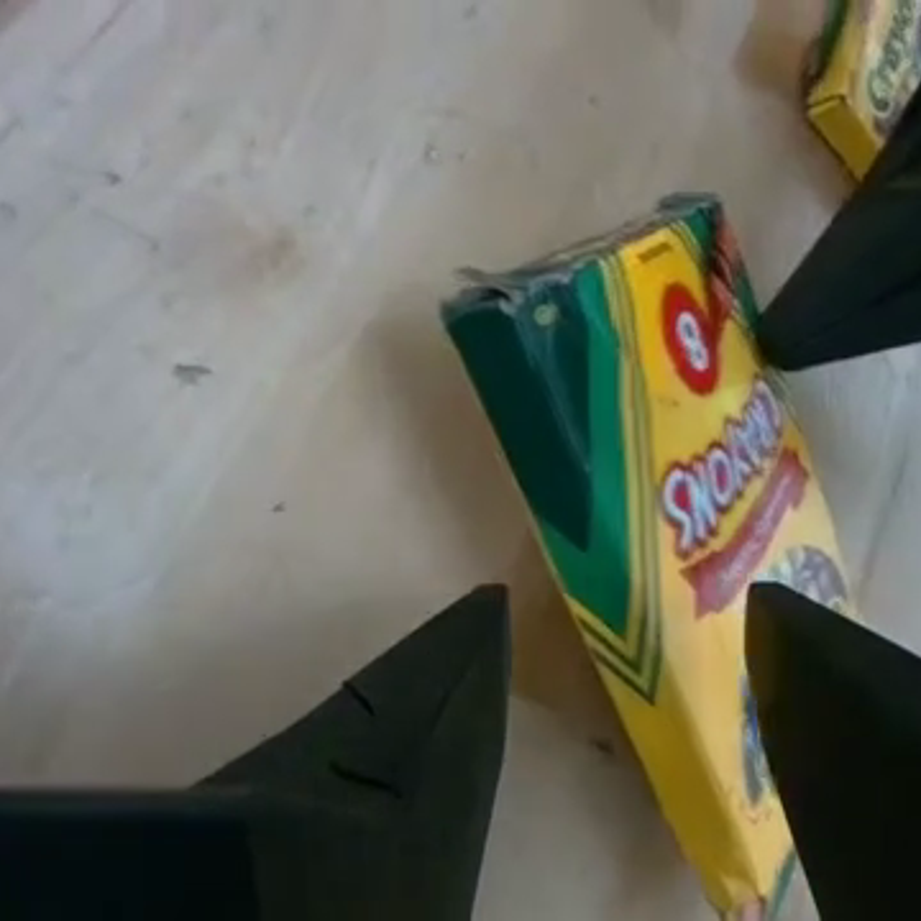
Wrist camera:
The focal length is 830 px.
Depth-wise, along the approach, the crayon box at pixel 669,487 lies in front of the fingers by 0.015 m.
